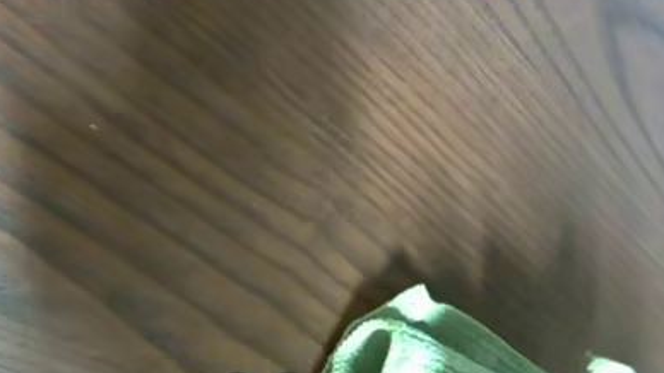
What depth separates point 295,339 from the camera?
0.209m

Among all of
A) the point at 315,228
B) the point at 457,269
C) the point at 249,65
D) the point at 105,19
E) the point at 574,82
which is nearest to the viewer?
the point at 105,19

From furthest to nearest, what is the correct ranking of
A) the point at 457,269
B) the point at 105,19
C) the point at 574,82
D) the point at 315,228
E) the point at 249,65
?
the point at 574,82
the point at 457,269
the point at 315,228
the point at 249,65
the point at 105,19

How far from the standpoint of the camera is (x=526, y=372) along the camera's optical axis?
22.7cm

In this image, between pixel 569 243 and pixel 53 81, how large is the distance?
264 mm

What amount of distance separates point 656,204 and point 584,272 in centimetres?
7.9

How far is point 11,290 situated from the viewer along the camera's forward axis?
0.486ft

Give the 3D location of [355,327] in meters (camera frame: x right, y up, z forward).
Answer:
(0.008, -0.054, 0.213)

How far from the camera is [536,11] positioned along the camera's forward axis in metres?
0.277

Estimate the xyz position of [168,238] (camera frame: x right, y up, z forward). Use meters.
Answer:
(-0.054, -0.017, 0.176)

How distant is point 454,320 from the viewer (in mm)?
222

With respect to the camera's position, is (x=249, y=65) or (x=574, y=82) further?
(x=574, y=82)

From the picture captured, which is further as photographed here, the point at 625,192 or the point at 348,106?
the point at 625,192

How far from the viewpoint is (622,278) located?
343 millimetres

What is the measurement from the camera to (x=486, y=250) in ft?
0.885

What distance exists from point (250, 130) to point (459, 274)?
125 mm

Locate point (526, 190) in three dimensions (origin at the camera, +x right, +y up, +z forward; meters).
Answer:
(0.093, -0.002, 0.284)

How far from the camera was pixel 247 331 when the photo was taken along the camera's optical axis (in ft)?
0.643

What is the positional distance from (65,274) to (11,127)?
0.046 m

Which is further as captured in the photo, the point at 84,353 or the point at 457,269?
the point at 457,269

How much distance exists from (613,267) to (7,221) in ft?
1.037

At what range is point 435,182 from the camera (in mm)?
246

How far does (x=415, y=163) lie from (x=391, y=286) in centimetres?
5.2
